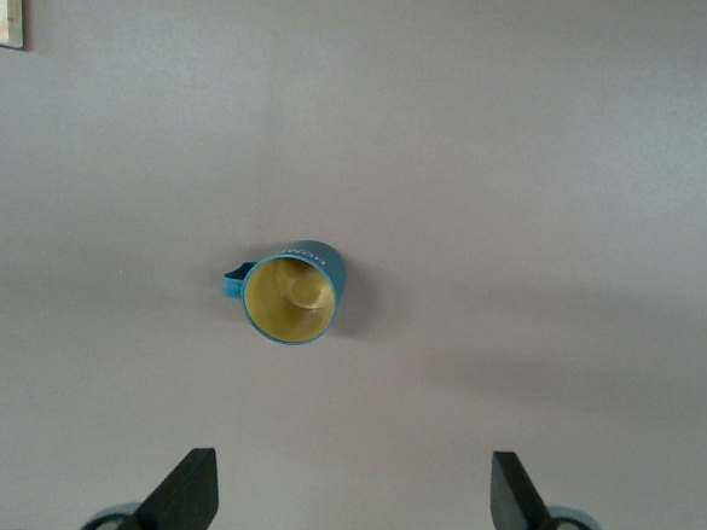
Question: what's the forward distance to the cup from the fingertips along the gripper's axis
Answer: Approximately 33.5 cm

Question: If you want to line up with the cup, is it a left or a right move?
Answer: Left

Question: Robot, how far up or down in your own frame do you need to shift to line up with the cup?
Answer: Up by 2.3 cm

